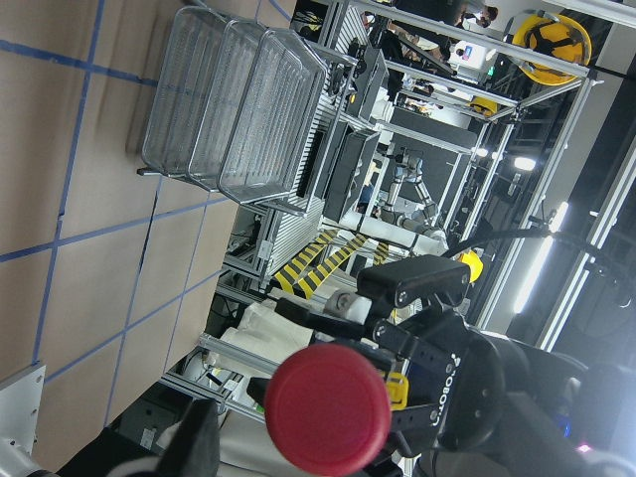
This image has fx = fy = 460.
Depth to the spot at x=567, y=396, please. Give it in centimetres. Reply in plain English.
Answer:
Measured from the camera, the spot at x=567, y=396 is 28 cm away.
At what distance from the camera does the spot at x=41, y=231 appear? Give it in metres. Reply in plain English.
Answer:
The camera sees the spot at x=41, y=231 at a depth of 0.59 m.
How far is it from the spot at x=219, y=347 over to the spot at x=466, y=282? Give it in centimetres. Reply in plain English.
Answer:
The straight-line distance between the spot at x=219, y=347 and the spot at x=466, y=282 is 133 cm.
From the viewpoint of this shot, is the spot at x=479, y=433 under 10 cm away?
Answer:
nope
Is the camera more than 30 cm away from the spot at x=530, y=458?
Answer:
nope
